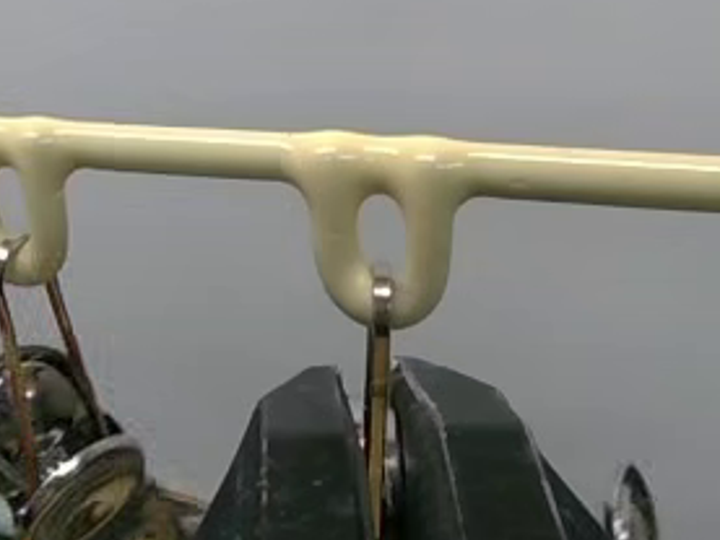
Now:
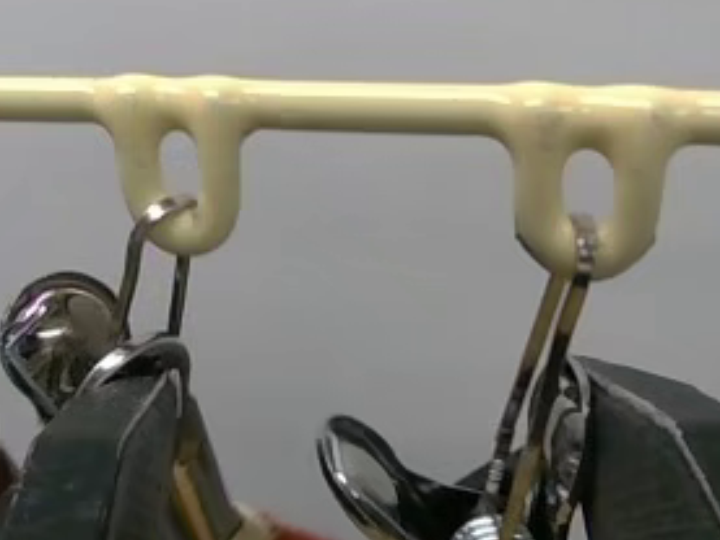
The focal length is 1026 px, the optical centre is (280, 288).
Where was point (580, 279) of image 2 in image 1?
moved
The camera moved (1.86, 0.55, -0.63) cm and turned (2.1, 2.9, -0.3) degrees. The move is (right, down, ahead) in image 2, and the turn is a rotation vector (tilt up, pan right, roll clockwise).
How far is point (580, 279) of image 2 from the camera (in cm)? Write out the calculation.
Match in image 1: it moved, so can't triangulate
Estimated depth: about 11.1 cm
